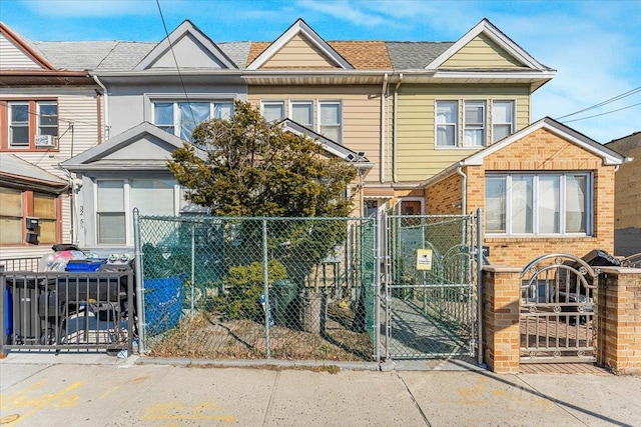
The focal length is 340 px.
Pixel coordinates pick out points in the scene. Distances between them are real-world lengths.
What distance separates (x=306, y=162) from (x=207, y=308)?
319cm

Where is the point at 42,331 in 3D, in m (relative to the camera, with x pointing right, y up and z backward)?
(-3.91, -1.66, -4.77)

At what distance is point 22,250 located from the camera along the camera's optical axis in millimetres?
9297

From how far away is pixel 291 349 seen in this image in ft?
15.4

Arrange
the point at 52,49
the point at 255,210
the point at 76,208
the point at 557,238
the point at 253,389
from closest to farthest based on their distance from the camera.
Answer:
the point at 253,389
the point at 255,210
the point at 557,238
the point at 76,208
the point at 52,49

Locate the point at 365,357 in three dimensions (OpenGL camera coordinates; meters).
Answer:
(0.60, -1.94, -4.56)

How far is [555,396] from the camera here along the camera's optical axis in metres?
3.69

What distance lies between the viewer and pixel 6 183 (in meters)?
8.91

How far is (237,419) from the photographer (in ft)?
10.7

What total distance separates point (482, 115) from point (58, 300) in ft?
38.1

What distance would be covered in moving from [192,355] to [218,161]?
3313 mm

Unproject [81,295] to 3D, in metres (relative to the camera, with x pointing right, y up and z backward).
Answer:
(-3.34, -1.15, -4.73)

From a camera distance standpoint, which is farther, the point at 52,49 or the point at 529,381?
the point at 52,49

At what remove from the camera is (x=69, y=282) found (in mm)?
4758

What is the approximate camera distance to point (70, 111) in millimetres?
10695

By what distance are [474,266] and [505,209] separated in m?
4.80

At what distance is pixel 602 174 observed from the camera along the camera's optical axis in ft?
27.3

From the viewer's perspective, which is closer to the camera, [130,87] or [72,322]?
[72,322]

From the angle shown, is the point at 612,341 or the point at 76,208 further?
the point at 76,208

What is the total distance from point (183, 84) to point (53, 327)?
26.5 ft

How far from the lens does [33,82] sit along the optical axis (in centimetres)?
1064

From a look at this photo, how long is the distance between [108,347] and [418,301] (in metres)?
6.07

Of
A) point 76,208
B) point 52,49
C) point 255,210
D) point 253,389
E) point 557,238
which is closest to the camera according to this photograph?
point 253,389
